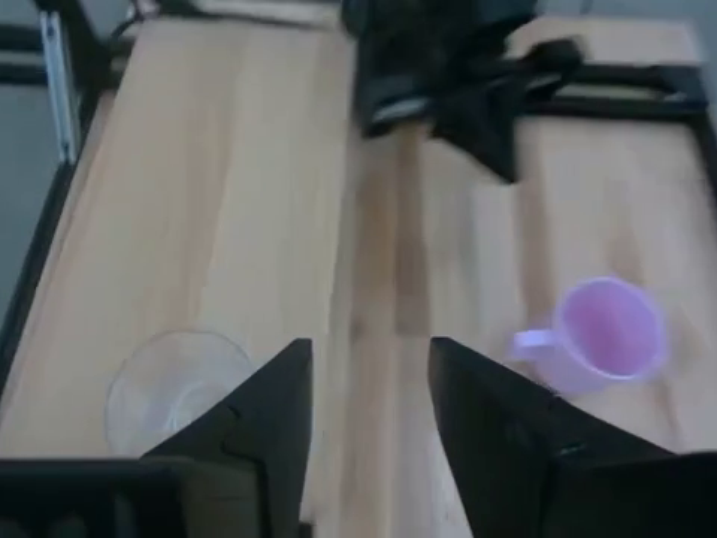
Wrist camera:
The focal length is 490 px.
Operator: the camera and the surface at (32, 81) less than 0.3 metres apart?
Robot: nope
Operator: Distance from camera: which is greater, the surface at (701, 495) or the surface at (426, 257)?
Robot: the surface at (426, 257)
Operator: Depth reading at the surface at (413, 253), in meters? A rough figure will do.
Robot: 0.52 metres
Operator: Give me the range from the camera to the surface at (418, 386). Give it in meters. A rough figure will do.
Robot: 0.46 metres
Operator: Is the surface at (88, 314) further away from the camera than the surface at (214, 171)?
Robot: nope
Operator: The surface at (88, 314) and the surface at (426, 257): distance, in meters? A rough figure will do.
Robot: 0.33 metres
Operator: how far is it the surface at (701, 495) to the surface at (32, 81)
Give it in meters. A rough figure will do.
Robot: 0.72 metres
